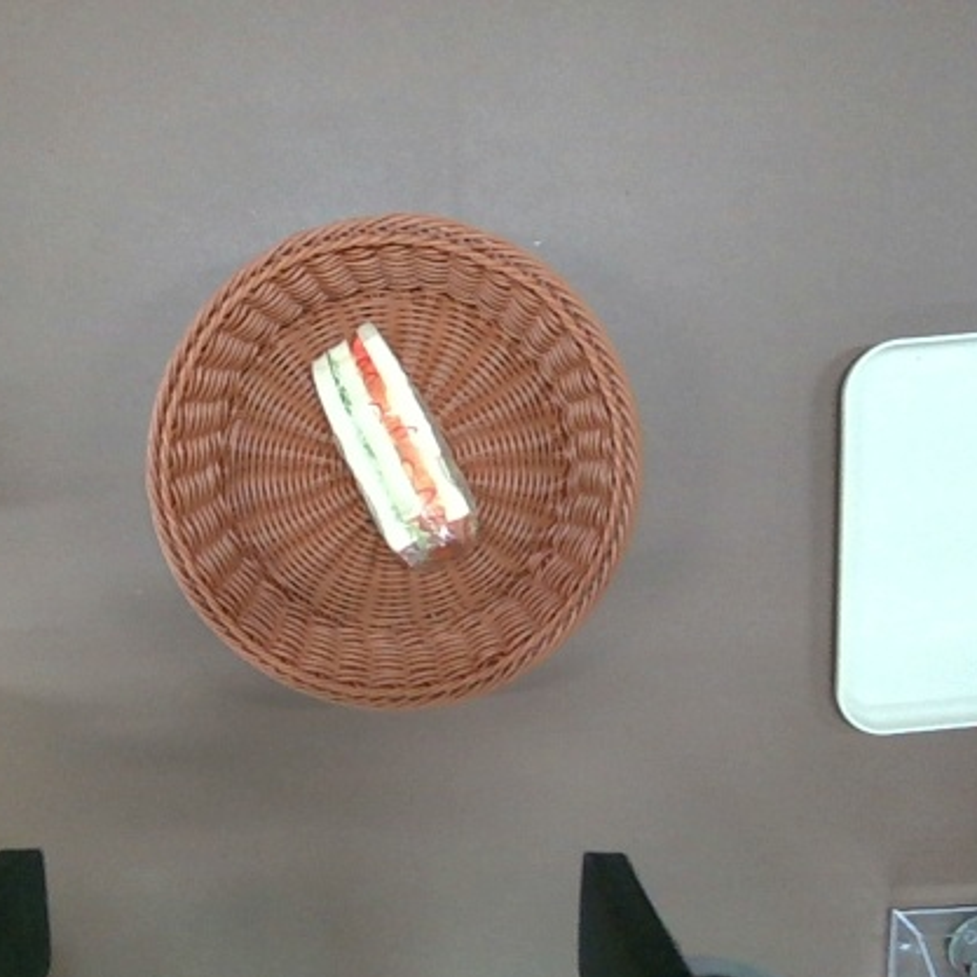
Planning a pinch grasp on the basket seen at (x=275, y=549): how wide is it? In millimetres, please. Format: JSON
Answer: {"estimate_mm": 290}
